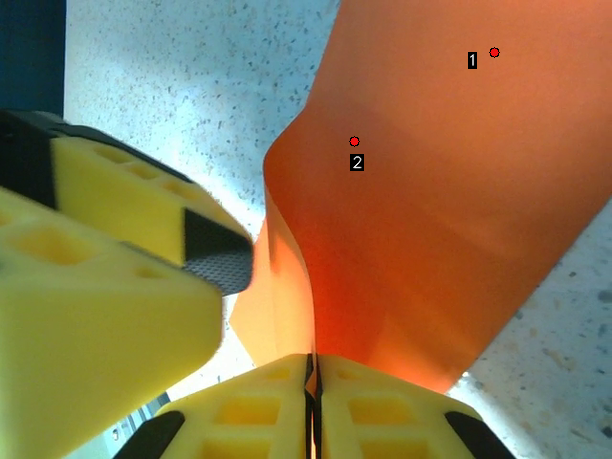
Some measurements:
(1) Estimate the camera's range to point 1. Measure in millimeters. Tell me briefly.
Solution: Along the camera's viewing axis, point 1 is 87 mm out.
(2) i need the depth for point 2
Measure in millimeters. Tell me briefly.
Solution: By my estimate, point 2 is 121 mm from the camera.
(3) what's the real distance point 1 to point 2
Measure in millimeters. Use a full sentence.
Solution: A string stretched from point 1 to point 2 would measure 46 mm.
